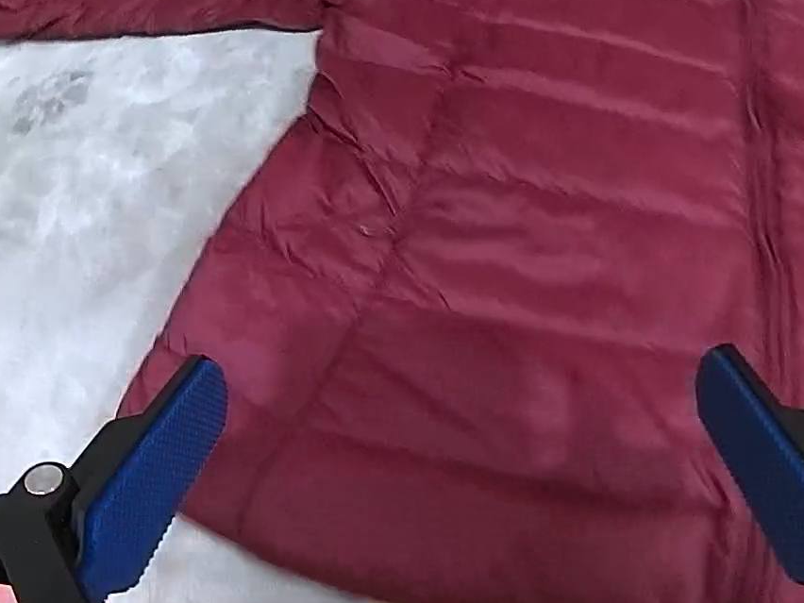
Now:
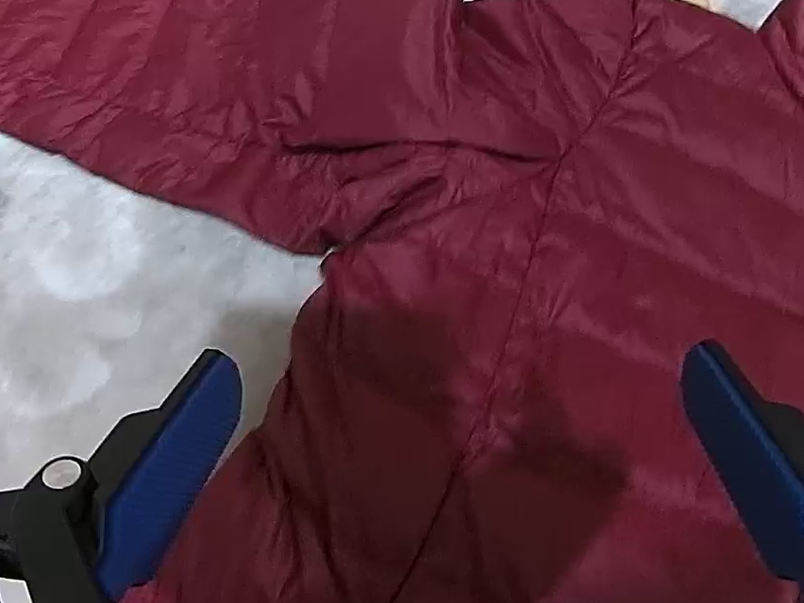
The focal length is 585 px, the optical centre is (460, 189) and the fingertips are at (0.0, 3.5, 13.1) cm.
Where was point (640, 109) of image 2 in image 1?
out of view
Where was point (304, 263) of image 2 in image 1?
[315, 32]
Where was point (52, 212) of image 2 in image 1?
[130, 65]
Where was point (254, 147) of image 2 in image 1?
out of view
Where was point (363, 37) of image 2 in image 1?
out of view
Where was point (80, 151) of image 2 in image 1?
[141, 23]
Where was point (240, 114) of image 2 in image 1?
out of view
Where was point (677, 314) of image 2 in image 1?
[584, 5]
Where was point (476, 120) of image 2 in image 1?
out of view
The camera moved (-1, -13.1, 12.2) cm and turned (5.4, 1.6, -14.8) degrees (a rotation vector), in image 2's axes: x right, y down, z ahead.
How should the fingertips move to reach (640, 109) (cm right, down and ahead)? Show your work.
In image 1: out of view, so can't triangulate
Depth by eye ≈ 34.3 cm
Right of the camera ≈ 11.0 cm
Down from the camera ≈ -4.9 cm
From the fingertips = (right, down, depth) − fingertips = (11.0, -4.9, 34.3) − (0.0, 3.5, 13.1) = (11.0, -8.4, 21.2) cm
Between the fingers? no
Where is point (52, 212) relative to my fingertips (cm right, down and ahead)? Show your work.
In image 1: (130, 65)
Lens distortion: too large to triangulate
Depth by eye ≈ 25.7 cm
Right of the camera ≈ -21.8 cm
Down from the camera ≈ 1.3 cm
From the fingertips = (right, down, depth) − fingertips = (-21.8, 1.3, 25.7) − (0.0, 3.5, 13.1) = (-21.8, -2.2, 12.6) cm
Between the fingers? no
